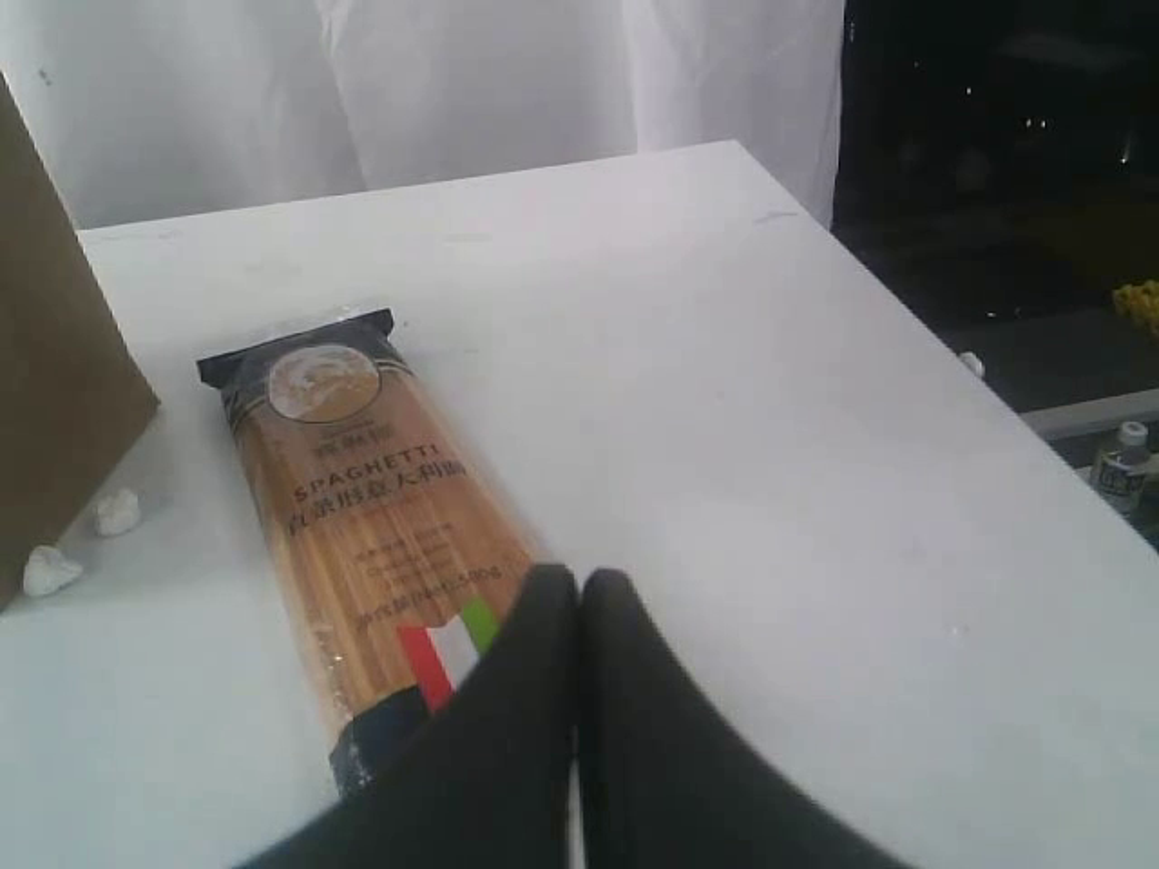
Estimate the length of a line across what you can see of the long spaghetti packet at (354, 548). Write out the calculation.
Real size ≈ 8.5 cm
Endpoints: (279, 574), (495, 502)
Size in the image = √((495 − 279)² + (574 − 502)²) = 228 px
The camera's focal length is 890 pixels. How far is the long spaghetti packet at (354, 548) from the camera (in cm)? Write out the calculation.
Distance from the camera = focal length × real size ÷ size in the image = 890 × 8.5 ÷ 228 = 33.2 cm
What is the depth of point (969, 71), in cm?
216.8
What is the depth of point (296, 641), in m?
0.32
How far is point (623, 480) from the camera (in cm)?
39.3
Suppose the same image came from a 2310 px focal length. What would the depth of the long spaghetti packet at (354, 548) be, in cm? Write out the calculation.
Distance from the camera = focal length × real size ÷ size in the image = 2310 × 8.5 ÷ 228 = 86.1 cm
